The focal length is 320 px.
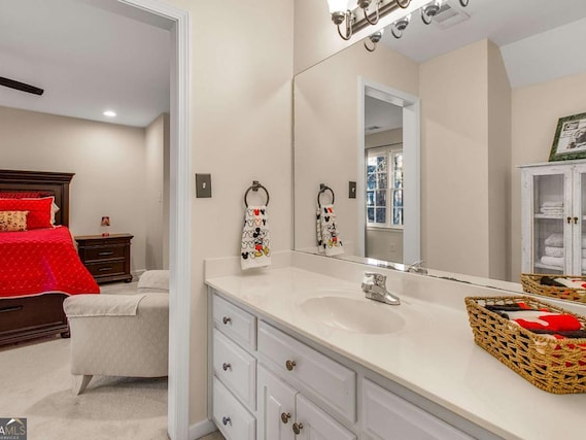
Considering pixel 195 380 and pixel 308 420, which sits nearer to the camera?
pixel 308 420

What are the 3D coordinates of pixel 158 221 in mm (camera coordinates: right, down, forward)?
(-2132, 16, 5025)

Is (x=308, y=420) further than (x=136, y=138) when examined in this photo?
No

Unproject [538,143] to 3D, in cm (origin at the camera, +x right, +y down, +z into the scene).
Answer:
(80, -25, 105)

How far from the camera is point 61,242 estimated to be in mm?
3063

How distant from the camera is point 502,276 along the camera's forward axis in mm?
1146

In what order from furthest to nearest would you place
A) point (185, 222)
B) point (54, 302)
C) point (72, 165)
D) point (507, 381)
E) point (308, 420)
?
point (72, 165)
point (54, 302)
point (185, 222)
point (308, 420)
point (507, 381)

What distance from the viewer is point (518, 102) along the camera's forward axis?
109 cm

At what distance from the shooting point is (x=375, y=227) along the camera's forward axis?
1.63 meters

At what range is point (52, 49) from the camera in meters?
2.79

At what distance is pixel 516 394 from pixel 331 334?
0.46 m

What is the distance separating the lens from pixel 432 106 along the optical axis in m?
1.34

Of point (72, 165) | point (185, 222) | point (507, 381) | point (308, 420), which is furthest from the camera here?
point (72, 165)

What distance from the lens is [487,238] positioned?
119 cm

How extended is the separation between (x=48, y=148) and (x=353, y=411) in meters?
5.53

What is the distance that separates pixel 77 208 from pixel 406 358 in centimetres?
540

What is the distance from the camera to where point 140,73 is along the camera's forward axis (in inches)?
131

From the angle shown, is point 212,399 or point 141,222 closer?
point 212,399

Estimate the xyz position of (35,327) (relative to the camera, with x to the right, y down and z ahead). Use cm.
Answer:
(-234, 97, 289)

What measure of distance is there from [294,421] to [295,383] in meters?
0.13

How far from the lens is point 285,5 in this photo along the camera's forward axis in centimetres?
199

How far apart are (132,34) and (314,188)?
2043 mm

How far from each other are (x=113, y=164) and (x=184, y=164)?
432cm
